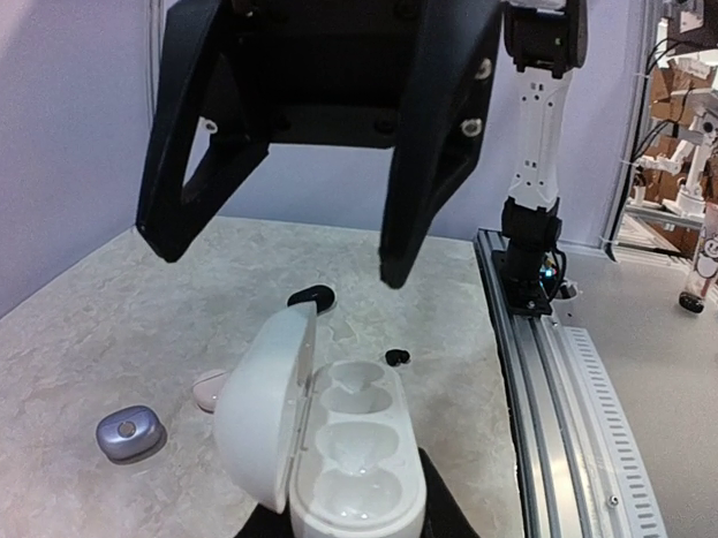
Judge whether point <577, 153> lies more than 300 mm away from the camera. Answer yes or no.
Yes.
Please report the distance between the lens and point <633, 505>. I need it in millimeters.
245 mm.
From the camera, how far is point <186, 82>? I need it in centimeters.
8.4 cm.
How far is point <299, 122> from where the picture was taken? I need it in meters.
0.138 m.
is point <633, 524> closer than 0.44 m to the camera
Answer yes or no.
Yes.
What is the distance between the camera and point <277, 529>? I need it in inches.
2.5 in.
